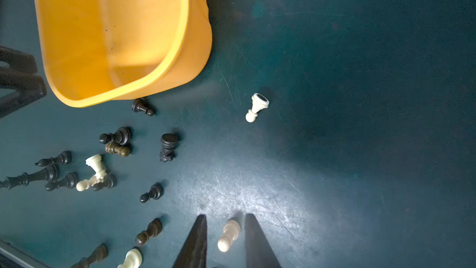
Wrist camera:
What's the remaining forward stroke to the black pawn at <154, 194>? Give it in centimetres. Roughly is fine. 9
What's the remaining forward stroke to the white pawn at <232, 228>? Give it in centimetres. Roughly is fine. 5
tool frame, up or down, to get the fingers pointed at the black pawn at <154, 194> down
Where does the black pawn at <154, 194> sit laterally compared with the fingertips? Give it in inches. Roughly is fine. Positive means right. -3
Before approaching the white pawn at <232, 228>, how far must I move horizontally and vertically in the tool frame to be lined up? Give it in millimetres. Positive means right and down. (11, 75)
